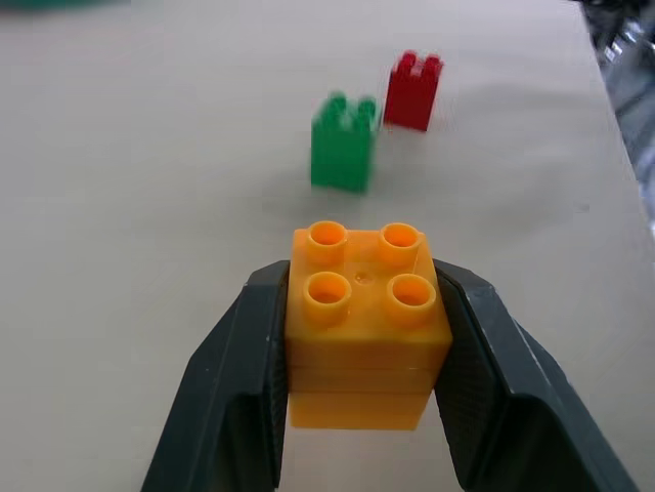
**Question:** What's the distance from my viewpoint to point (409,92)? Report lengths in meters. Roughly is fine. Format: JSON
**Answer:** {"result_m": 0.25}

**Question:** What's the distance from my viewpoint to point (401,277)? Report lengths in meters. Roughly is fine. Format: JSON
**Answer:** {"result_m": 0.08}

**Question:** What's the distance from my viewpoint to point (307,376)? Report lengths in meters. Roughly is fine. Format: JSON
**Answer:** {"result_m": 0.08}

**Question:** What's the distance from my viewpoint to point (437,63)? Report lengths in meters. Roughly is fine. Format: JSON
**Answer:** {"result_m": 0.25}

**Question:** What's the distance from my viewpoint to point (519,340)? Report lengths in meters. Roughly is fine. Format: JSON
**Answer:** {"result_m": 0.06}

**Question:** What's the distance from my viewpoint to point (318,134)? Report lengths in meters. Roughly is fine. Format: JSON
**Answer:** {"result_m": 0.20}

